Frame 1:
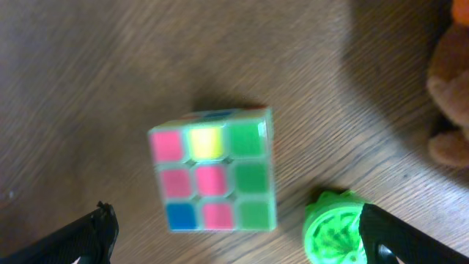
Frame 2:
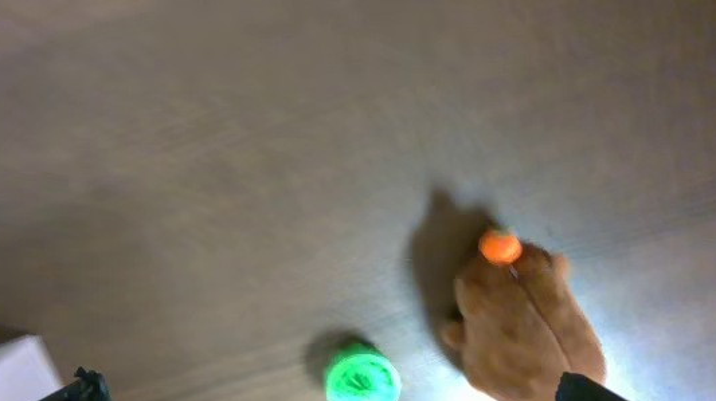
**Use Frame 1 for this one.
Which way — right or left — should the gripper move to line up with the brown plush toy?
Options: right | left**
right

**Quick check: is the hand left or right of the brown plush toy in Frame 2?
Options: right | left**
left

